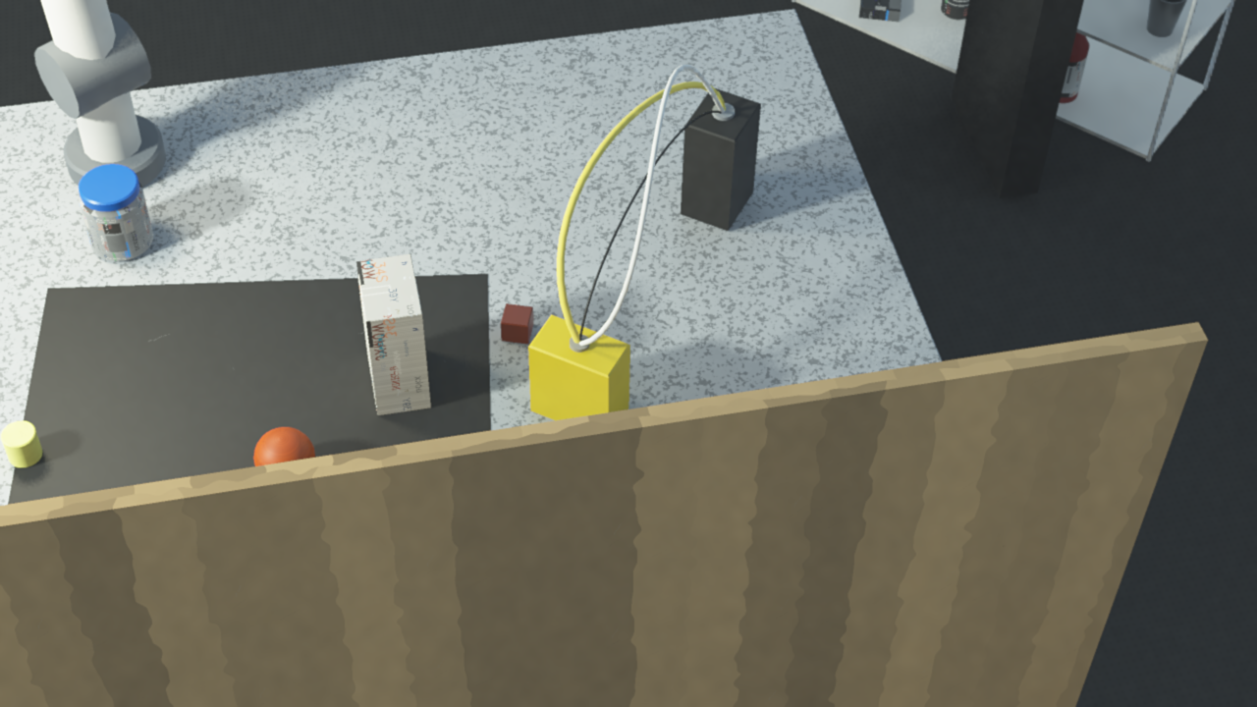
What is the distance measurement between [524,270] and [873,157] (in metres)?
1.517

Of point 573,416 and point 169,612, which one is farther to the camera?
point 573,416

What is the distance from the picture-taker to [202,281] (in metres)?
2.374

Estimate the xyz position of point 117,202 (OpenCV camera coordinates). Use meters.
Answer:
(-0.607, -0.179, 2.321)

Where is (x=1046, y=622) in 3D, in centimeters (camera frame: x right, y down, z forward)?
(41.0, 26.4, 191.9)

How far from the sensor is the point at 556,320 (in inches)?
86.08

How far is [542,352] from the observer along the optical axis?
2158 millimetres

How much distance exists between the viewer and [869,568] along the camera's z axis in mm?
1778

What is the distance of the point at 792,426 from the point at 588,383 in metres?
0.592

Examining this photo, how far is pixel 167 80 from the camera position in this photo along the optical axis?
387.6 cm

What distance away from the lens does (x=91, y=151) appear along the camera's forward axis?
2.450 m

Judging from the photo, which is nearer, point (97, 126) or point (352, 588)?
point (352, 588)

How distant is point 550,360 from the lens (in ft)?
7.091

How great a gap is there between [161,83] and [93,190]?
62.99 inches

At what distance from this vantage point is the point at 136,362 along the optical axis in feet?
7.500

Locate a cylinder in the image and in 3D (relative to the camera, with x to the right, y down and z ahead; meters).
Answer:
[22, 444], at (-0.669, 0.100, 2.154)

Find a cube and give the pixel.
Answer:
[517, 323]

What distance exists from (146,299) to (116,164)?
0.168 metres

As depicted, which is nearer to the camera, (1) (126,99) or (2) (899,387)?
(2) (899,387)
